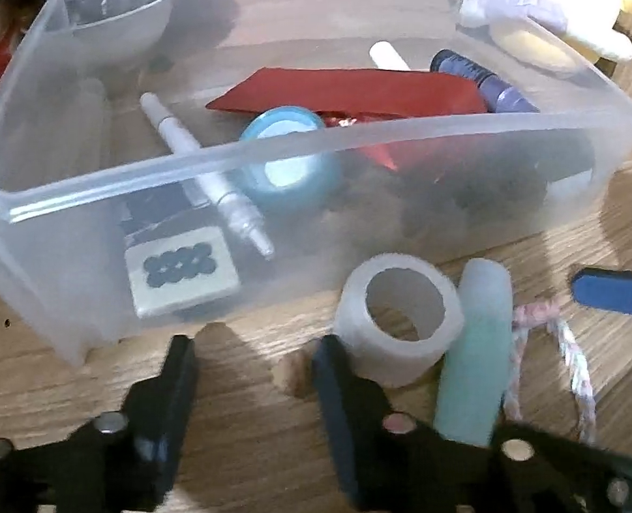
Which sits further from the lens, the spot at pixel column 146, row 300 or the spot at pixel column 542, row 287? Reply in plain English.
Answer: The spot at pixel column 542, row 287 is farther.
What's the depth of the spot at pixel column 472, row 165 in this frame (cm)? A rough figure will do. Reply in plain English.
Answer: It's 11 cm away.
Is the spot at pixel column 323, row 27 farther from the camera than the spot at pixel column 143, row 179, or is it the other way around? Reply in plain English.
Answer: Farther: the spot at pixel column 323, row 27
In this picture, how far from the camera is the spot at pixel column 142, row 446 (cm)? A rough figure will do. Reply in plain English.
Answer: Somewhere near 7 cm.
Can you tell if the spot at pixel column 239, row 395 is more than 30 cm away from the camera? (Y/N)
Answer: N
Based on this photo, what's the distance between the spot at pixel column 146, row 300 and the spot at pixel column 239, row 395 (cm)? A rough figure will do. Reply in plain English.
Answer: About 4 cm.
